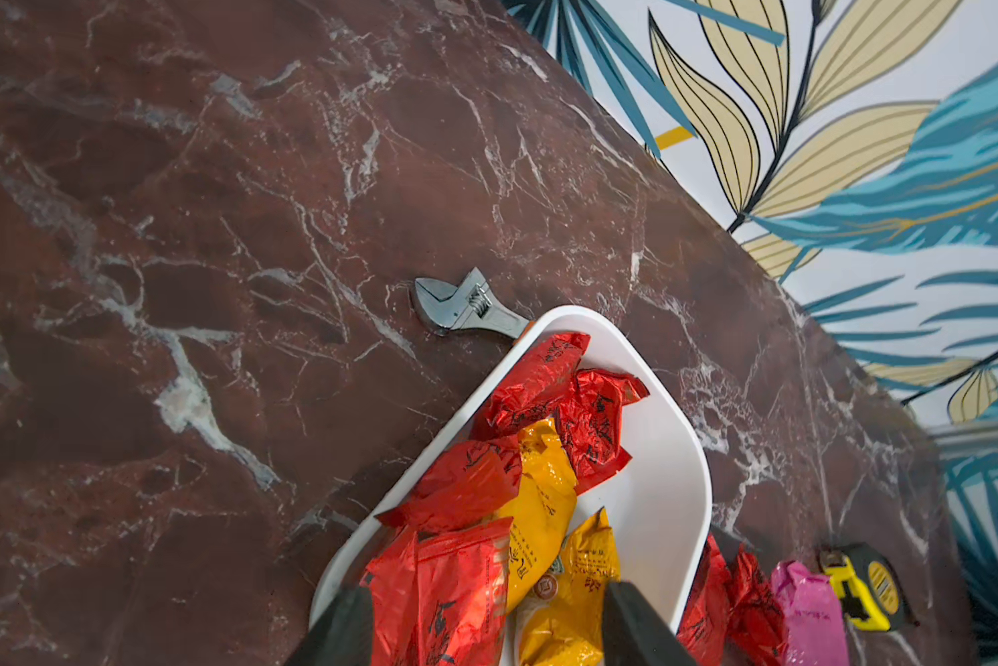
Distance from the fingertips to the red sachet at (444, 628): 5.4 inches.
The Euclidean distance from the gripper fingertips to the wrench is 8.7 inches.
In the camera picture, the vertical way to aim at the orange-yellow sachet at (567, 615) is down.
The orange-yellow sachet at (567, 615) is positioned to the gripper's right.
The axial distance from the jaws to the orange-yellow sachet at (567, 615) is 3.5 inches.
